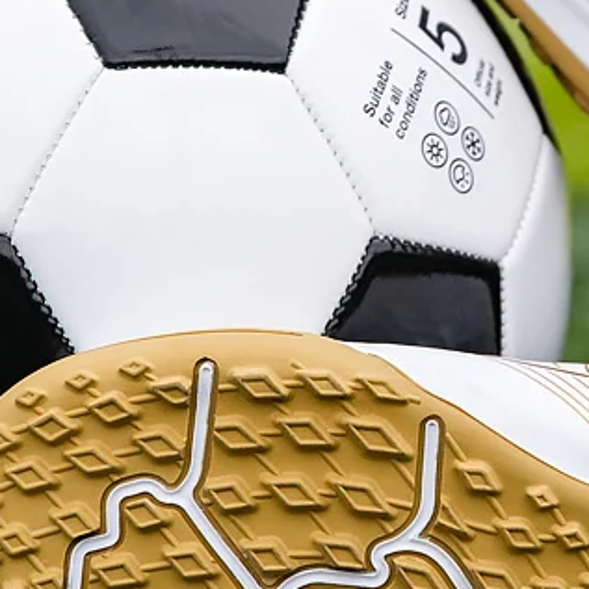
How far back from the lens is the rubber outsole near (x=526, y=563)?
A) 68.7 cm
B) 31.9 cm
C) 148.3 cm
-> A) 68.7 cm
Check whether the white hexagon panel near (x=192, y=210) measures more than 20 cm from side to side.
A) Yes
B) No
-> B) No
